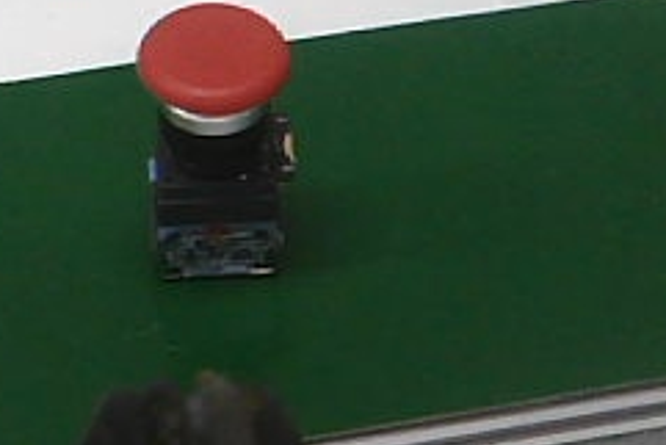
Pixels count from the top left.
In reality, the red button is 3.5 cm wide.
